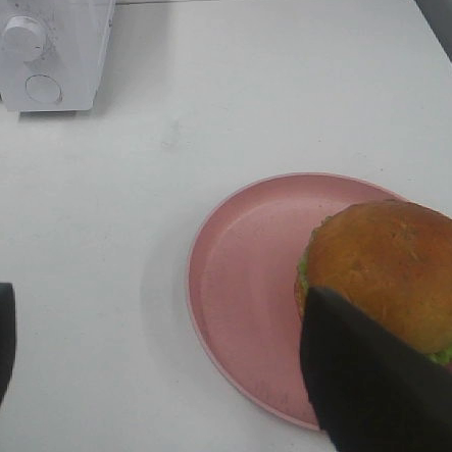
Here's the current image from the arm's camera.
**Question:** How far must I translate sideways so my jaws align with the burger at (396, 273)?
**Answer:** Right: 5.1 inches.

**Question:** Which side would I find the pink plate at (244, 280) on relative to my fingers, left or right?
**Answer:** Right.

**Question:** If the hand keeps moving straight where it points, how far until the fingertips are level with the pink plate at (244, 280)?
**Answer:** 9.4 inches.

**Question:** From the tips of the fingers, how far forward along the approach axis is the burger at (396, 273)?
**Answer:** 5.4 inches.

